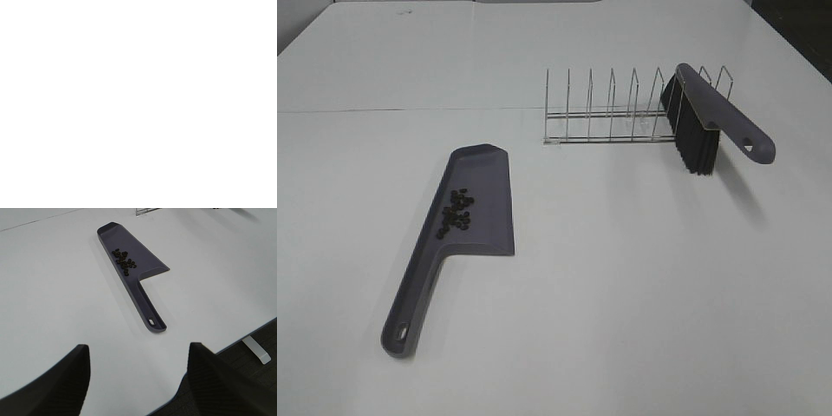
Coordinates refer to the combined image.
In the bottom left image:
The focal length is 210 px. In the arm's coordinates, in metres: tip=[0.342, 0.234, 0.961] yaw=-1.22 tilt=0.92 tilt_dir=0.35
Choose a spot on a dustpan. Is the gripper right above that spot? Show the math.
Dustpan: pixel (134, 265)
Spot straight below the gripper: (134, 404)
Error right in the picture ≈ -0.001 m
Error up in the picture ≈ 0.252 m
Picture right, in the arm's axes = (cos(yaw), sin(yaw)) = (cos(-1.22), sin(-1.22)) = (0.344, -0.939)
Picture up, in the arm's axes = (-sin(yaw), cos(yaw)) = (0.939, 0.344)
Move = error right · picture right + error up · picture up = -0.001 · (0.344, -0.939) + 0.252 · (0.939, 0.344) = (0.236, 0.088) m
Goal = tip + move = (0.342, 0.234) + (0.236, 0.088) = (0.578, 0.322) m
Length of the move = √(0.236² + 0.088²) = 0.252 m
Lined up (within 0.02 m)? 0.252 ≥ 0.02, so no
